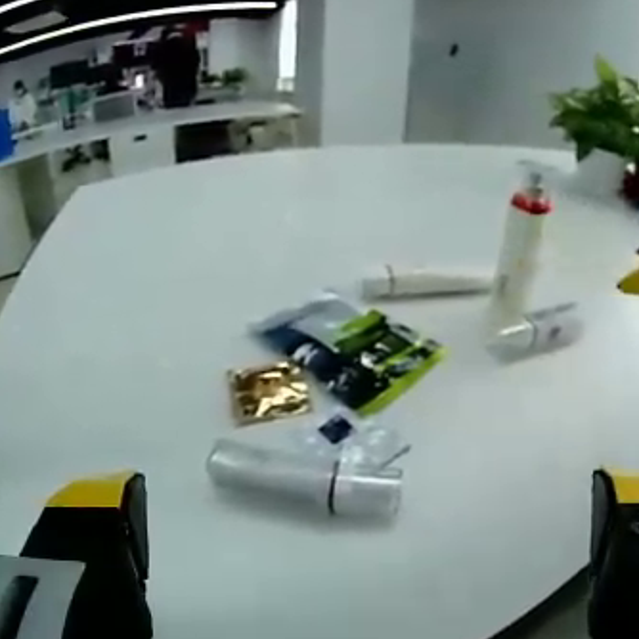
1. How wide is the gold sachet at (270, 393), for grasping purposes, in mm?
64 mm.
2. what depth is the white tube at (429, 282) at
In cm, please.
44.6 cm.
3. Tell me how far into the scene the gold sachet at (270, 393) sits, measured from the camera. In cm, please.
31.7 cm.
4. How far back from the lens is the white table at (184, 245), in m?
0.550 m.
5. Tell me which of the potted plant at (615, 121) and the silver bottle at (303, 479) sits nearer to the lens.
The silver bottle.
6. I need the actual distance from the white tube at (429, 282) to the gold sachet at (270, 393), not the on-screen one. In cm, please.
22.0 cm.
